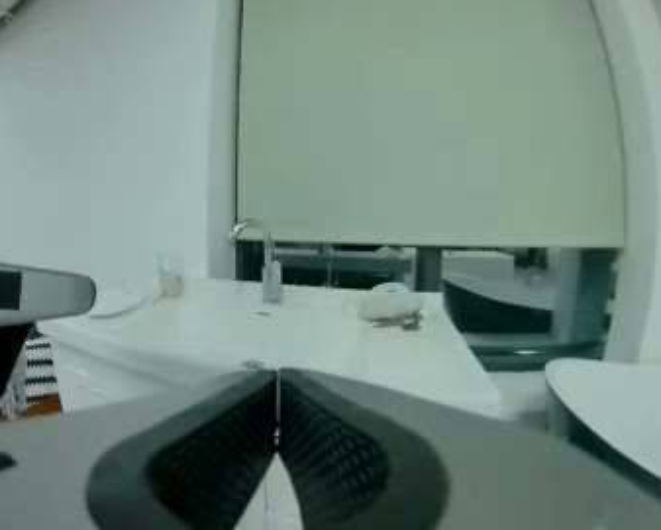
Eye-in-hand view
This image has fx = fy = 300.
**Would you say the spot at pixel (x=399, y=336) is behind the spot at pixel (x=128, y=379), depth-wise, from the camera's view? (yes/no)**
yes

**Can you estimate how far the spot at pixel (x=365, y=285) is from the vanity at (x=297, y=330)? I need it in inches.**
~37.5 inches

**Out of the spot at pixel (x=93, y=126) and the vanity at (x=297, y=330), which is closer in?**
the vanity at (x=297, y=330)

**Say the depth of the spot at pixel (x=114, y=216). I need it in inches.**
~39.7 inches

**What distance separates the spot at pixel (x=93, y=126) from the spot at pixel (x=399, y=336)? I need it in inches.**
~57.5 inches

